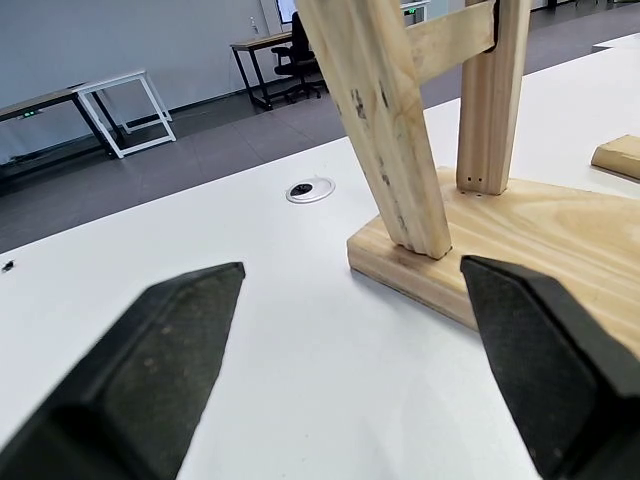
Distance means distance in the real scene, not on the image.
The distance of the point at x=294, y=321 from the point at x=440, y=222 is about 4.7 inches.
From where the picture was taken, the round metal grommet located at x=309, y=189 is about 14.3 inches away.
In this image, the depth of the board located at x=520, y=240 is roughly 7.8 inches.
Measured point to point, the round metal grommet located at x=309, y=189 and the board located at x=520, y=240 are 9.2 inches apart.
The camera sees the point at x=392, y=183 at a depth of 6.7 inches.
